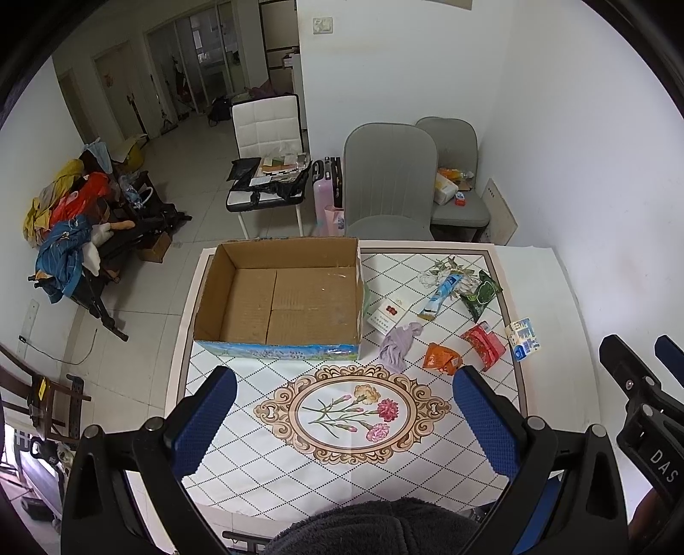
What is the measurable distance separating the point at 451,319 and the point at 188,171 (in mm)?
3001

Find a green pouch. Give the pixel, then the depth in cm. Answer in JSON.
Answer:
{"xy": [481, 295], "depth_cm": 59.8}

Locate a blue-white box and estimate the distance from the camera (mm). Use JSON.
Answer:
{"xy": [524, 340], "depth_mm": 527}

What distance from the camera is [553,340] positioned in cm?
56.6

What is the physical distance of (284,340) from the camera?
584mm

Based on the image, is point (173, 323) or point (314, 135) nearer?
point (314, 135)

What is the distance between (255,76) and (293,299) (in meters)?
4.194

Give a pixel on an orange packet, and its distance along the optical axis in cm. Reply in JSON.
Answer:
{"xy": [443, 357], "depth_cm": 51.8}

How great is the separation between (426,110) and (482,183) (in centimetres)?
53.5

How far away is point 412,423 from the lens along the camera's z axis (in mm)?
491

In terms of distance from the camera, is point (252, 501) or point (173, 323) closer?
point (252, 501)

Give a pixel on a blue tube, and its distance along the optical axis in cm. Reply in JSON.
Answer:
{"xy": [443, 295], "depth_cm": 62.9}

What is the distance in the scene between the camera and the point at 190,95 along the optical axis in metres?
3.123

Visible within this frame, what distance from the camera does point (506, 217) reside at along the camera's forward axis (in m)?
1.095

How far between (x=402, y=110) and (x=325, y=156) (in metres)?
0.536

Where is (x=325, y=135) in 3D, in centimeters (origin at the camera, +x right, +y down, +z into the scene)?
(-10.7, -88.6, 131.2)

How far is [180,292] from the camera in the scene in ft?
5.045

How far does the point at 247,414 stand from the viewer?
1.648 ft

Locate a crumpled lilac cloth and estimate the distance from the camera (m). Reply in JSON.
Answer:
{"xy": [398, 346], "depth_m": 0.541}

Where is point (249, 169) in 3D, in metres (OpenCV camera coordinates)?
(-0.573, -0.732, 1.391)

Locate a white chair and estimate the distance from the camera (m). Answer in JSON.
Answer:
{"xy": [267, 154], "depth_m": 1.445}

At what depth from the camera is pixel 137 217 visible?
153.1 centimetres

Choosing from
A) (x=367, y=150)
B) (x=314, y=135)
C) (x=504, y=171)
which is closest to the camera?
(x=367, y=150)
